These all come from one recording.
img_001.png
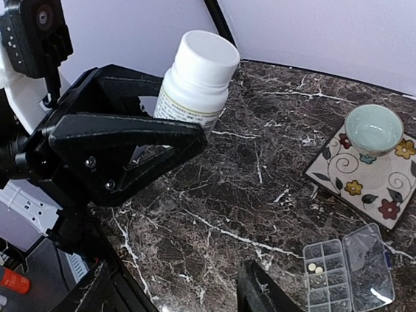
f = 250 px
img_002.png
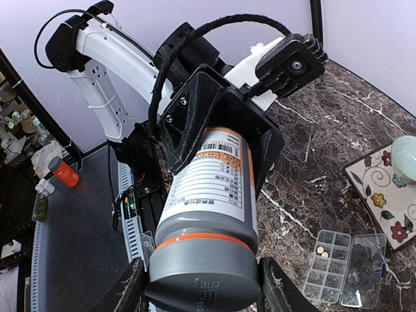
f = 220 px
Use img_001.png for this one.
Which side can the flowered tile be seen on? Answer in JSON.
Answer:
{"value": "right"}
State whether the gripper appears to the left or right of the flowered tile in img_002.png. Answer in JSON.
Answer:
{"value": "left"}
